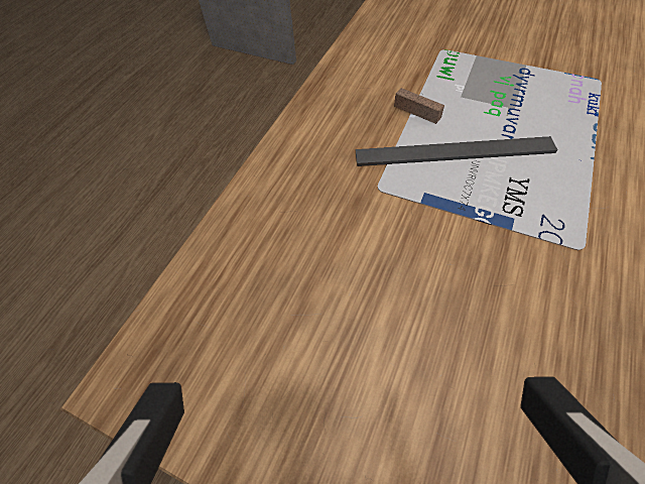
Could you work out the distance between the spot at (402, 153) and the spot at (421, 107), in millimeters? ~74 millimetres
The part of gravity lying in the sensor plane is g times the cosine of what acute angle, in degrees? ~58 degrees
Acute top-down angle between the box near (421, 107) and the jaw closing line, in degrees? ~38 degrees
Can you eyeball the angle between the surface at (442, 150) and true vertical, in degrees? ~90 degrees
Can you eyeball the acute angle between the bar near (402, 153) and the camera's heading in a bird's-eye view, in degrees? ~88 degrees
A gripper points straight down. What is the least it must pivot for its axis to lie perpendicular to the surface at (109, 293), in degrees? ~0 degrees
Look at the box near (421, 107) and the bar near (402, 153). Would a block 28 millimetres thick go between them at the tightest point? Yep
